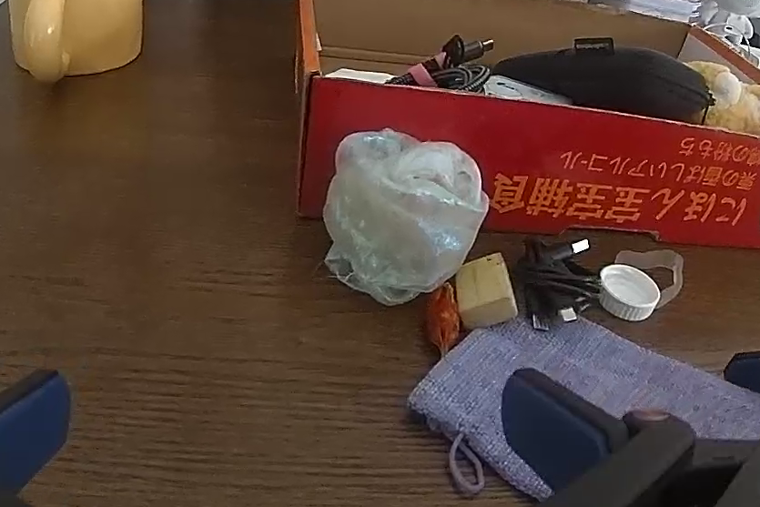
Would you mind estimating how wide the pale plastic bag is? approximately 6.0 centimetres
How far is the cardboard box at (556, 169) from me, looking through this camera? approximately 29.5 centimetres
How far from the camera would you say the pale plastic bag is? approximately 24.3 centimetres
